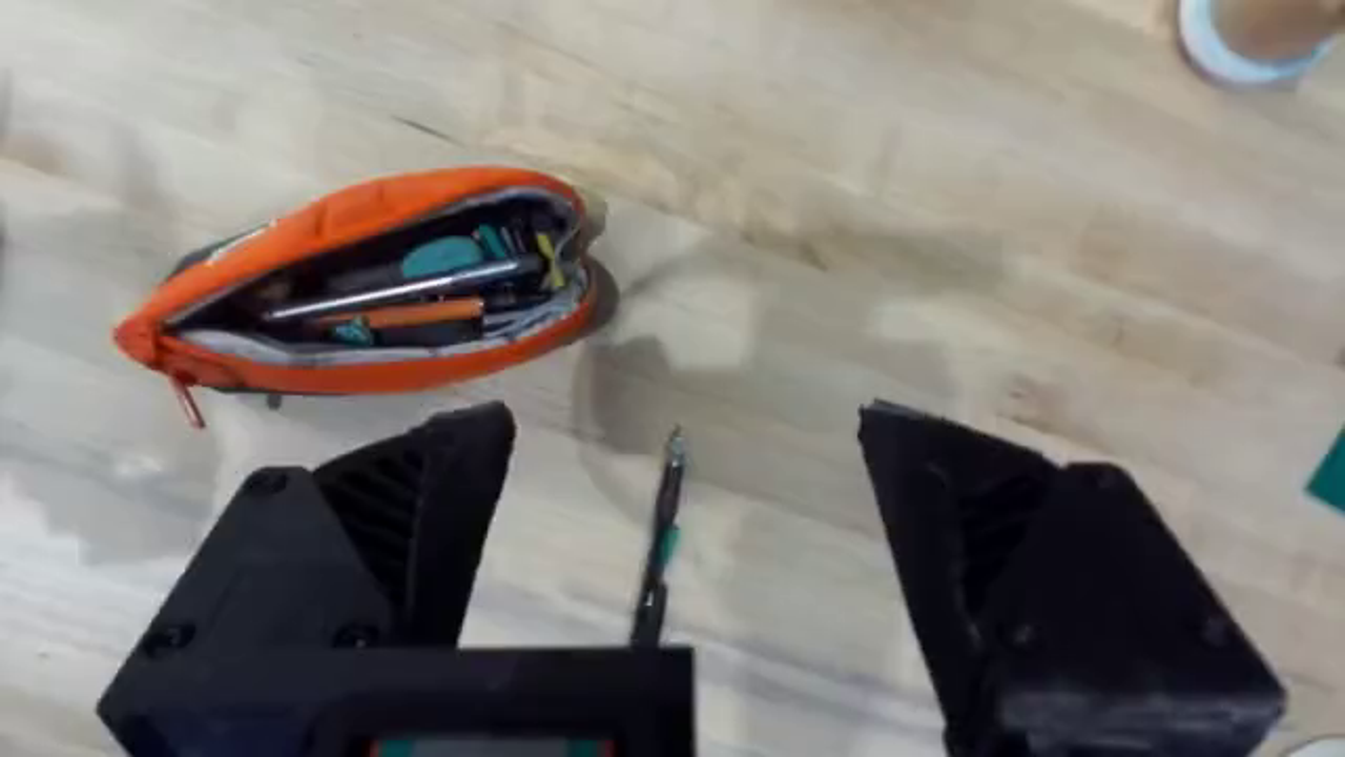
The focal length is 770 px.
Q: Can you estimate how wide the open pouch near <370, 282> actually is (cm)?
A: 9.3 cm
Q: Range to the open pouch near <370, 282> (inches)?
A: 15.5 in
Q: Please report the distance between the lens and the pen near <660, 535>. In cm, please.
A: 43.8 cm
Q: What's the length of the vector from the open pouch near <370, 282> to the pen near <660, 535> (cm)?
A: 20.7 cm
